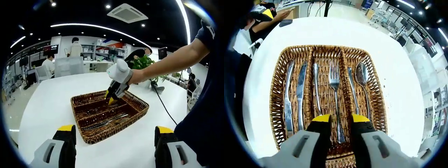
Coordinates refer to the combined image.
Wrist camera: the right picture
Relative to the camera, is the spot at pixel (298, 77) farther off than the spot at pixel (339, 136)? Reply YES or NO.
Answer:
YES
What's the depth of the fork at pixel (335, 95) in this frame (metres)?
Answer:
about 0.175 meters
Estimate the camera's range to the spot at pixel (324, 22). Report lengths in metres.
Answer:
about 0.316 meters
The spot at pixel (300, 42) vs the spot at pixel (323, 91): is the first one nearer the camera? Reply YES or NO.
Answer:
NO
Determine whether the spot at pixel (322, 121) or the spot at pixel (382, 131) is closer to the camera.
Answer:
the spot at pixel (322, 121)
